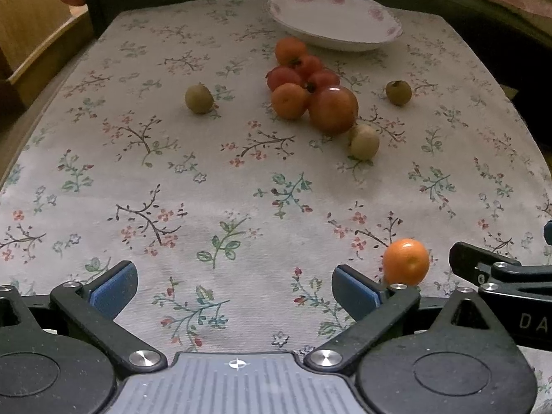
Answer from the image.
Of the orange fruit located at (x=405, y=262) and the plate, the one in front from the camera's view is the orange fruit.
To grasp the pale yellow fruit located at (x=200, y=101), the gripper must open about 24 millimeters.
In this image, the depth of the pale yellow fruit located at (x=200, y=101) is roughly 259 millimeters.
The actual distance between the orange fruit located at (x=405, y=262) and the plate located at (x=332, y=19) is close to 357 millimeters.
